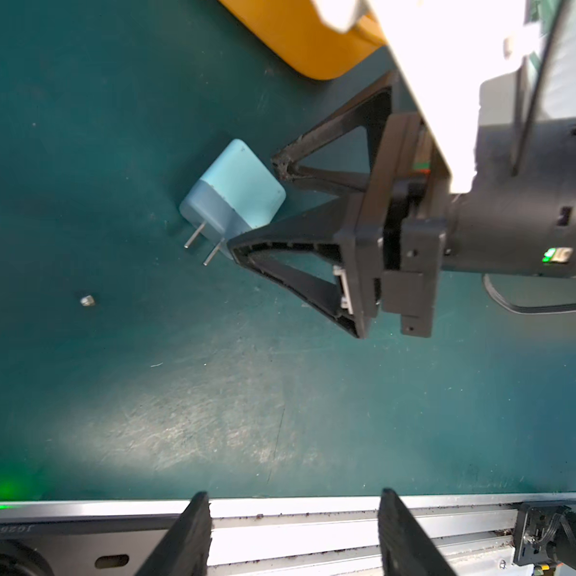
State whether the small screw at column 86, row 300 appears left or right of the gripper.
Options: left | right

left

Range to the small screw at column 86, row 300?
Options: 30.9 cm | 16.1 cm

16.1 cm

In image space from the wrist cam, does the gripper go up or down toward the small screw at column 86, row 300?
Options: down | up

up

